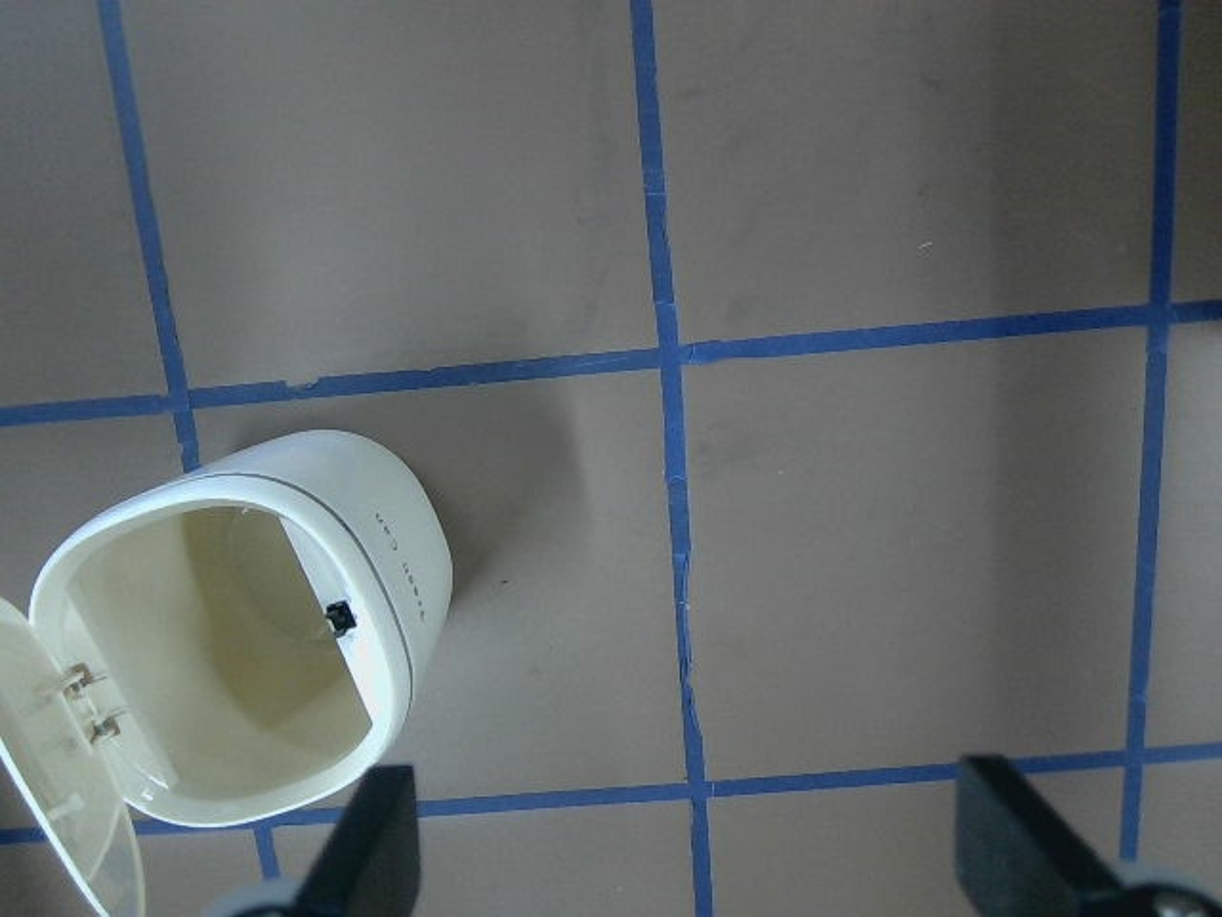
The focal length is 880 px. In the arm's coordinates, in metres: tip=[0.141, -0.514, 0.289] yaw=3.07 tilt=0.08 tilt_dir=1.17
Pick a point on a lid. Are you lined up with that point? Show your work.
Lid: at (69, 791)
Going straight down, the gripper lands at: (654, 481)
Error right in the image ≈ -0.199 m
Error up in the image ≈ -0.071 m
Image right, in the arm's axes = (cos(yaw), sin(yaw)) = (cos(3.07), sin(3.07)) = (-0.997, 0.072)
Image up, in the arm's axes = (-sin(yaw), cos(yaw)) = (-0.072, -0.997)
Move = error right * image right + error up * image up = -0.199 * (-0.997, 0.072) + (-0.071) * (-0.072, -0.997) = (0.204, 0.056) m
New position = tip + move = (0.141, -0.514) + (0.204, 0.056) = (0.345, -0.458) m
Distance to move = sqrt(0.204^2 + 0.056^2) = 0.212 m
Lined up (within 0.02 m)? 0.212 >= 0.02, so no
